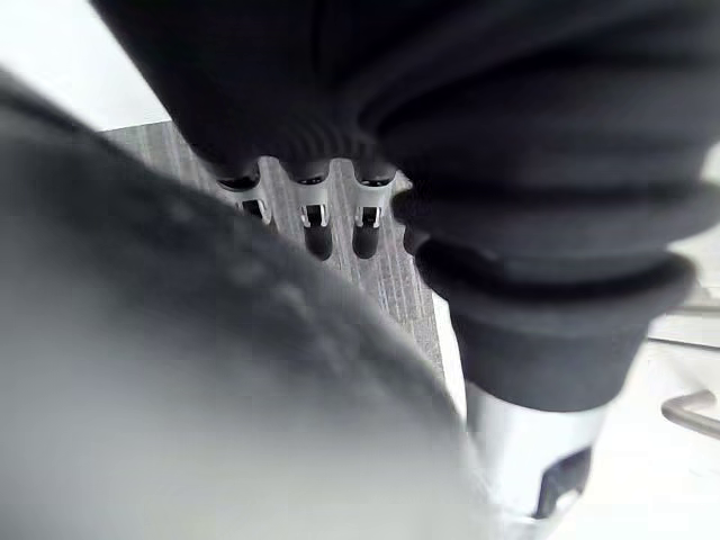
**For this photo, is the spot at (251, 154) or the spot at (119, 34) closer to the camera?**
spot at (119, 34)

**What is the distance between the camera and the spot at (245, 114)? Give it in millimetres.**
74

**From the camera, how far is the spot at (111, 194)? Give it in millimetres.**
65

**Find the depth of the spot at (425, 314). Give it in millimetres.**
634

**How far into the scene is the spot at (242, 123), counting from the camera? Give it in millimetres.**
78

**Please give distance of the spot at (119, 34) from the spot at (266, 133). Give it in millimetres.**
30

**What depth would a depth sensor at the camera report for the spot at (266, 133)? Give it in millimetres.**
81

